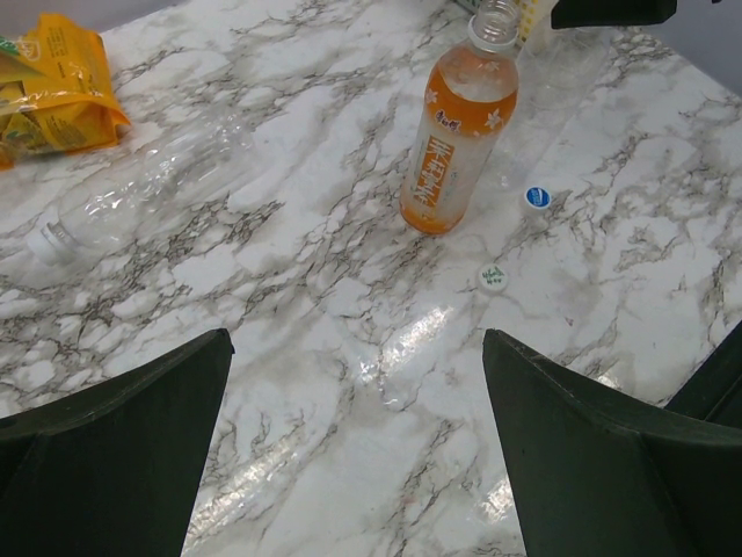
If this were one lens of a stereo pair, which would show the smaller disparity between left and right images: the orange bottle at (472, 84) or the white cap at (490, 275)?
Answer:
the white cap
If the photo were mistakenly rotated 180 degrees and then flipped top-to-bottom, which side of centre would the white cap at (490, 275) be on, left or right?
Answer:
left
